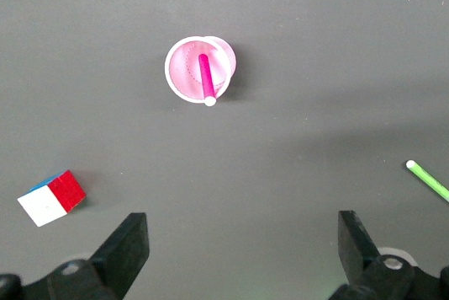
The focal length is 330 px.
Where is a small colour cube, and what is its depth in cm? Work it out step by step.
Position in the image: (50, 200)
Edge pixels: (41, 182), (63, 215)
Size in pixels = √((63 − 41)² + (215 − 182)²) = 40 px
True size ≈ 6.7 cm
Distance from the camera = focal length × true size / size in pixels = 330 × 6.7 / 40 = 55.3 cm
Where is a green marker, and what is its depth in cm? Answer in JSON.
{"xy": [412, 165], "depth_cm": 56.2}
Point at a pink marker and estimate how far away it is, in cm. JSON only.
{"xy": [208, 93], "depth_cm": 43.5}
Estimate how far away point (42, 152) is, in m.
0.58
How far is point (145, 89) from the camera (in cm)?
54.7
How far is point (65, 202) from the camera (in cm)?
55.1
